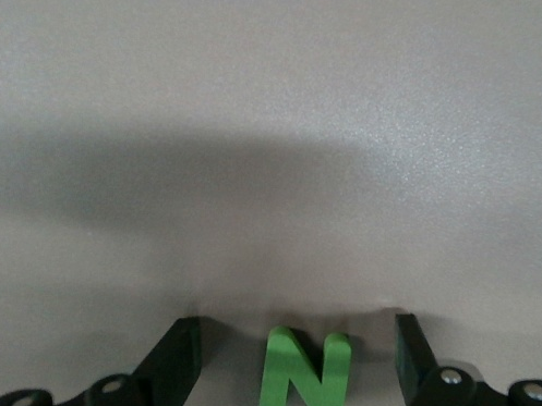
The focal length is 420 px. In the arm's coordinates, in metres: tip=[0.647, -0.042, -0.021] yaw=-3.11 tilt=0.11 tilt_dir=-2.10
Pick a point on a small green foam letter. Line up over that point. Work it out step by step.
Small green foam letter: pixel (287, 364)
Spot straight below the gripper: (297, 329)
Gap right in the picture ≈ -0.003 m
Gap up in the picture ≈ -0.005 m
Picture right, in the arm's axes = (cos(yaw), sin(yaw)) = (cos(-3.11), sin(-3.11)) = (-1.000, -0.032)
Picture up, in the arm's axes = (-sin(yaw), cos(yaw)) = (0.032, -1.000)
Move = gap right × picture right + gap up × picture up = -0.003 × (-1.000, -0.032) + (-0.005) × (0.032, -1.000) = (0.003, 0.005) m
New position = tip + move = (0.647, -0.042) + (0.003, 0.005) = (0.650, -0.037) m
Distance to move = √(0.003² + 0.005²) = 0.006 m
Lined up already (within 0.02 m)? 0.006 < 0.02, so yes
